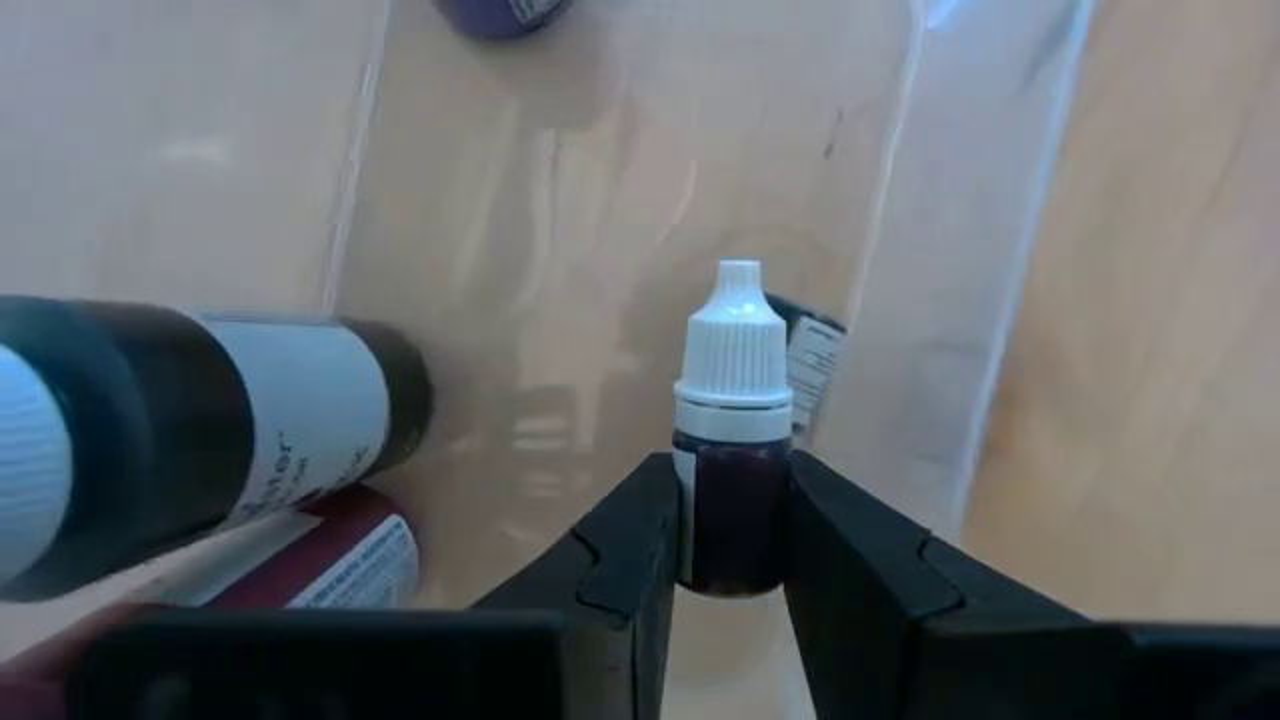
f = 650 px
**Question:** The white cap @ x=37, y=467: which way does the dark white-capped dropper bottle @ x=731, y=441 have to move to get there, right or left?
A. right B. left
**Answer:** B. left

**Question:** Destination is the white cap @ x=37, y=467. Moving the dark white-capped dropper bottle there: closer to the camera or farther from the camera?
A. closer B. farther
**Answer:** A. closer

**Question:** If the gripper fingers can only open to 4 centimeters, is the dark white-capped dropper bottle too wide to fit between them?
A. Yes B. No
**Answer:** B. No

